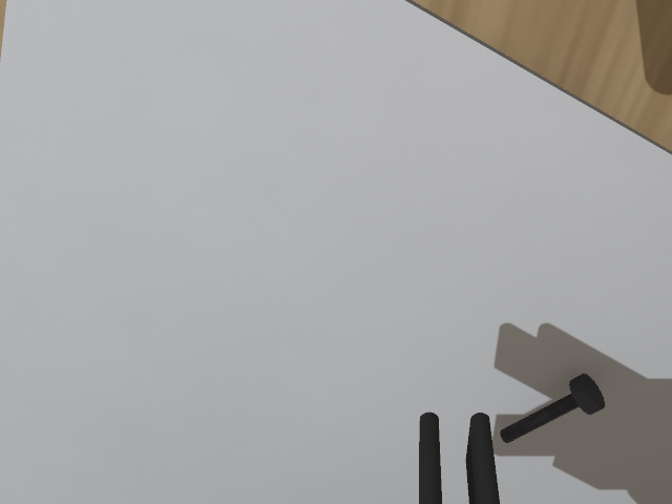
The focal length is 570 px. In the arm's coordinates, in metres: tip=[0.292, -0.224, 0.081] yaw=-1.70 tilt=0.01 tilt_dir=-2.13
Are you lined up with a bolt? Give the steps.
Bolt: at (579, 397)
Going straight down, the gripper lands at: (442, 303)
Error right in the image ≈ 0.043 m
Error up in the image ≈ -0.032 m
Image right, in the arm's axes = (cos(yaw), sin(yaw)) = (cos(-1.70), sin(-1.70)) = (-0.129, -0.992)
Image up, in the arm's axes = (-sin(yaw), cos(yaw)) = (0.992, -0.129)
Move = error right * image right + error up * image up = 0.043 * (-0.129, -0.992) + (-0.032) * (0.992, -0.129) = (-0.037, -0.039) m
New position = tip + move = (0.292, -0.224) + (-0.037, -0.039) = (0.255, -0.263) m
Length of the move = sqrt((-0.037)^2 + (-0.039)^2) = 0.054 m
Lined up (within 0.02 m)? 0.054 >= 0.02, so no
